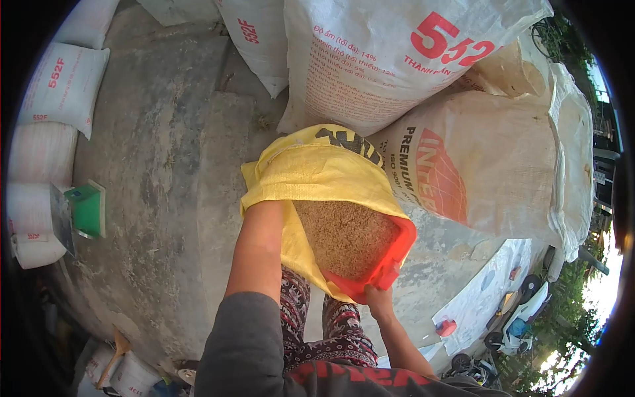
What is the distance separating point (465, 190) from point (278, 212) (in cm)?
36.2

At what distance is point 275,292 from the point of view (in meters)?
0.225

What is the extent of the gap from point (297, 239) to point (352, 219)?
0.166 metres

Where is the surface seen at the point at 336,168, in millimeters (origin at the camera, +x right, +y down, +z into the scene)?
(36, -67, 392)

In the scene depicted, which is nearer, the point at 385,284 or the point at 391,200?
the point at 385,284

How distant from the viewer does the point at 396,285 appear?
1283 millimetres

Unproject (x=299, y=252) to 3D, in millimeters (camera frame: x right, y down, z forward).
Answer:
(-38, 98, 392)

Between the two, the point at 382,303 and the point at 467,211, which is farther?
the point at 382,303

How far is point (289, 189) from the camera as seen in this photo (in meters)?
0.324

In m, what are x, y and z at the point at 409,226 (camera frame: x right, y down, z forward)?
(0.209, 0.054, 0.432)

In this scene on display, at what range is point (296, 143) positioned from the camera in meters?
0.437

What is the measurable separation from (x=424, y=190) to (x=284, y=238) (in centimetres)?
34.5

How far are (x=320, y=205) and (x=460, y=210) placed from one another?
33.7 cm

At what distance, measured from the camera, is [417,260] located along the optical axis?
1292mm

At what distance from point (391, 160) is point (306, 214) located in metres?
0.300

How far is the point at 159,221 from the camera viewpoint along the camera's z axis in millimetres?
813

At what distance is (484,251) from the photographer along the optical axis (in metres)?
1.499

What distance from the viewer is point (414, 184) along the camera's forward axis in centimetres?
49.1

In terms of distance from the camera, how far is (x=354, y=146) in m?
0.492

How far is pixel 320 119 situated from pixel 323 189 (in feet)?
1.003

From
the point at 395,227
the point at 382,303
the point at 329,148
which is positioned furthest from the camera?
the point at 395,227

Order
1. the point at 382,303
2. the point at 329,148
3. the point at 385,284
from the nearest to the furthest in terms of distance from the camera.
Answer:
the point at 385,284, the point at 382,303, the point at 329,148

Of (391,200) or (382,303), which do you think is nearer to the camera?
(382,303)
